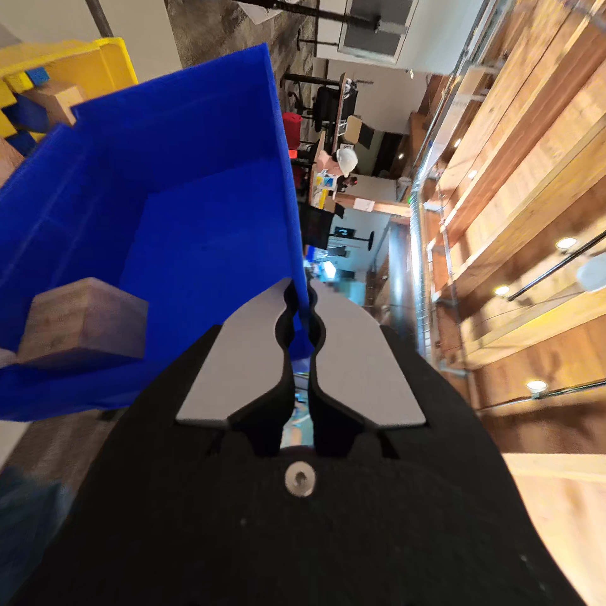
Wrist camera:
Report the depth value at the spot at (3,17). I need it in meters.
About 0.24 metres
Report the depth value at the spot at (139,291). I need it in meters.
About 0.24 metres
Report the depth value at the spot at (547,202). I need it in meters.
About 2.68 metres
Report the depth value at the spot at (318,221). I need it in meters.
About 2.71 metres
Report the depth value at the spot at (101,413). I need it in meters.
About 1.35 metres
